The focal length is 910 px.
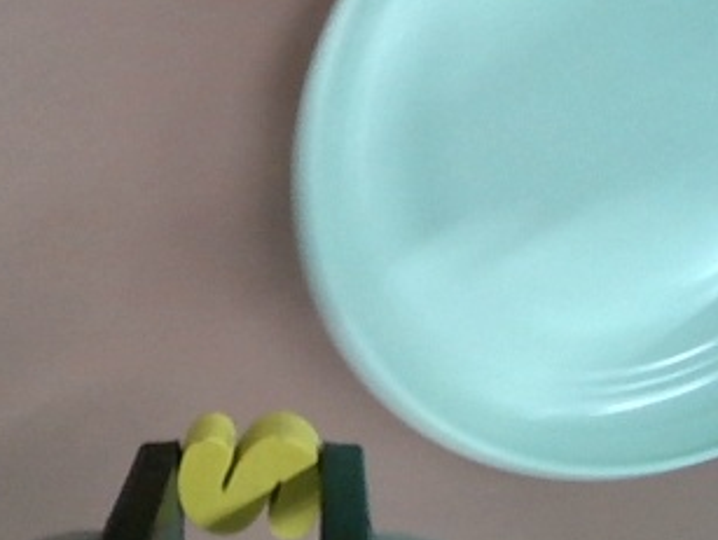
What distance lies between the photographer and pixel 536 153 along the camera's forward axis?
250mm

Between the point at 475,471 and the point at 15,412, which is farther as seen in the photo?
the point at 475,471

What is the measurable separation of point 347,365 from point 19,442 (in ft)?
0.319

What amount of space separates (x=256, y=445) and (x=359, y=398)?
13.0 cm

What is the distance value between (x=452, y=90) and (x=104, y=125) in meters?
0.091

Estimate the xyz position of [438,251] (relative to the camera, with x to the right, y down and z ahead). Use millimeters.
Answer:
(22, -6, 255)

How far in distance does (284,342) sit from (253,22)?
0.305 ft

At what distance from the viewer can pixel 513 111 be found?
0.243m

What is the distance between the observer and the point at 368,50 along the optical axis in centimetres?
22.0

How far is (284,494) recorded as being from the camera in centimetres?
15.3

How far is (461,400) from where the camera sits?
0.865 feet

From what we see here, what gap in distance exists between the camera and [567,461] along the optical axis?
275mm

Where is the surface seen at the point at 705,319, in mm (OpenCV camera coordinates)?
(105, 14, 282)

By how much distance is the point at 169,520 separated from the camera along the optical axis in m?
0.150

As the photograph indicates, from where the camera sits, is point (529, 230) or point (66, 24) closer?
point (66, 24)

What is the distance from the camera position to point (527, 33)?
0.234 m

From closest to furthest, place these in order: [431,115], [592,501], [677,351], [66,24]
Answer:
[66,24], [431,115], [677,351], [592,501]

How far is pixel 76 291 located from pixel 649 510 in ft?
0.668

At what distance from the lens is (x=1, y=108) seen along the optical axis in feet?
0.722

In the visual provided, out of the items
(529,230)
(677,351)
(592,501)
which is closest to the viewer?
(529,230)

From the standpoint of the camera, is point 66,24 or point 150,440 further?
point 150,440

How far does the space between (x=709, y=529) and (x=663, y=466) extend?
0.220 ft

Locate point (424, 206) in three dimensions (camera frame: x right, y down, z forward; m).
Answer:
(0.018, -0.018, 0.249)
